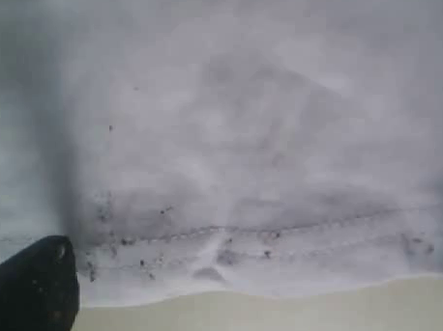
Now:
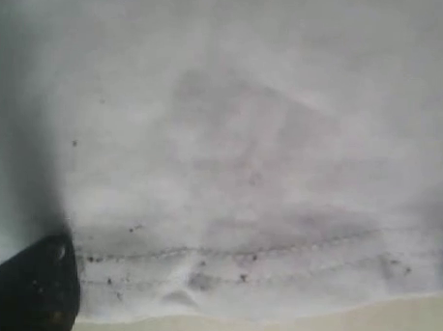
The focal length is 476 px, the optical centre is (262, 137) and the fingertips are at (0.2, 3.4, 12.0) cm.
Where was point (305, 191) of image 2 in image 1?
[325, 171]
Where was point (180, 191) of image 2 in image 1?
[207, 173]
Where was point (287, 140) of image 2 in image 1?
[308, 122]
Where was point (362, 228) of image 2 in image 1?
[383, 206]
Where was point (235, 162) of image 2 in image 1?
[258, 144]
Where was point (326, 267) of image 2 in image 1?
[347, 244]
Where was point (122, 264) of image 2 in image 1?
[154, 245]
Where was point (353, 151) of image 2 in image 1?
[371, 132]
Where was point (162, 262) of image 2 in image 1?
[192, 241]
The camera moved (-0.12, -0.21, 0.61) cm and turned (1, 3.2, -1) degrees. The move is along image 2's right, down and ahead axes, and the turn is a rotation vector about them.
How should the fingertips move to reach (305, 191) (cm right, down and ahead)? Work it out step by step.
Same point in image 1: (325, 171)
Lens distortion: small
With the camera's turn undone = (325, 171) rotated by (-1, -3.2, 1) degrees = (298, 180)
Parallax in y = 180 - 191 = -11 px
Pixels from centre = 180 - 137 = 43 px
Depth = (focal length * move down - pixels from centre * move ahead) / parallax = (476 * (-0.21) - 43 * 0.61) / (-11) = (-99.96 - 26.23) / (-11) = -126.19 / (-11) = 11.5 cm
Right of the camera = (x - centre x) * depth / focal length = (305 - 262) * 11.5 / 476 = 1.0 cm
Down from the camera = (y - centre y) * depth / focal length = (191 - 137) * 11.5 / 476 = 1.3 cm
From the fingertips = (right, down, depth) - fingertips = (1.0, 1.3, 11.5) - (0.2, 3.4, 12.0) = (0.8, -2.1, -0.5) cm
Between the fingers? no
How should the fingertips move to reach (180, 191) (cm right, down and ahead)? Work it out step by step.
Same point in image 1: (207, 173)
Lens distortion: small
With the camera's turn undone = (207, 173) rotated by (-1, -3.2, 1) degrees = (179, 180)
Parallax in y = 180 - 191 = -11 px
Pixels from centre = 180 - 137 = 43 px
Depth = (focal length * move down - pixels from centre * move ahead) / parallax = (476 * (-0.21) - 43 * 0.61) / (-11) = (-99.96 - 26.23) / (-11) = -126.19 / (-11) = 11.5 cm
Right of the camera = (x - centre x) * depth / focal length = (180 - 262) * 11.5 / 476 = -2.0 cm
Down from the camera = (y - centre y) * depth / focal length = (191 - 137) * 11.5 / 476 = 1.3 cm
From the fingertips = (right, down, depth) - fingertips = (-2.0, 1.3, 11.5) - (0.2, 3.4, 12.0) = (-2.2, -2.1, -0.5) cm
Between the fingers? no
